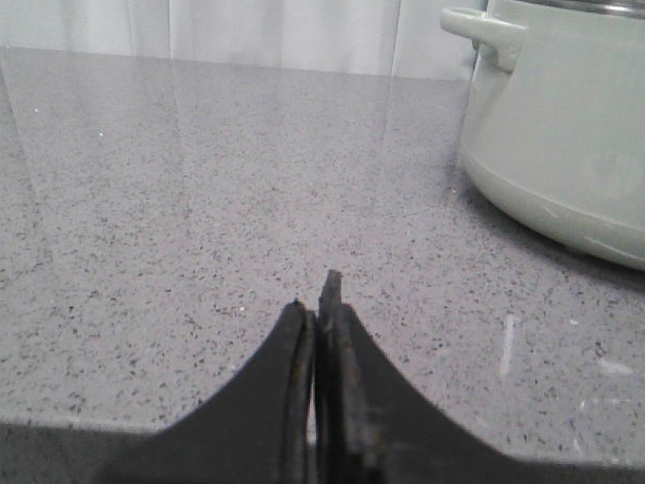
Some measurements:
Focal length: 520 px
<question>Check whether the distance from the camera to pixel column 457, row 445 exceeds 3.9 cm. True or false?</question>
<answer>true</answer>
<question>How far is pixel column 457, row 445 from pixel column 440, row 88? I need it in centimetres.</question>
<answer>roughly 67.9 cm</answer>
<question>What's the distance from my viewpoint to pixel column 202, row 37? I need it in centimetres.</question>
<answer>roughly 73.3 cm</answer>
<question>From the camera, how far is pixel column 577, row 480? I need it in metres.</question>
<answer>roughly 0.183 m</answer>
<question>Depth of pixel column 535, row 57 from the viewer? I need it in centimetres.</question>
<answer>roughly 27.6 cm</answer>
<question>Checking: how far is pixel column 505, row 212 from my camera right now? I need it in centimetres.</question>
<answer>roughly 32.6 cm</answer>
